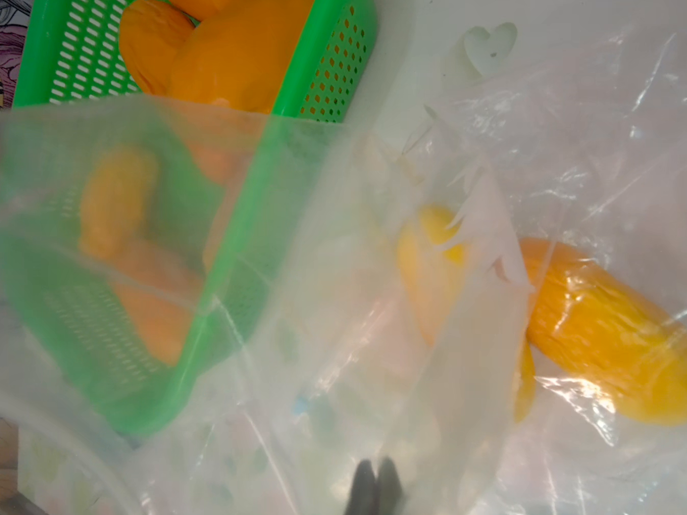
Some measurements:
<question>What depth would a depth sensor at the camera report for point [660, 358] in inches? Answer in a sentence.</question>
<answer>From where the picture was taken, point [660, 358] is about 6.1 inches away.</answer>
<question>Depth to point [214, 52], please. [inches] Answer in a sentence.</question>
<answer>The camera is separated from point [214, 52] by 8.7 inches.</answer>
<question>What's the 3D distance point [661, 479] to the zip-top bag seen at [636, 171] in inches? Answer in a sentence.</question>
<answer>Point [661, 479] and the zip-top bag seen at [636, 171] sit about 6.5 inches from each other.</answer>
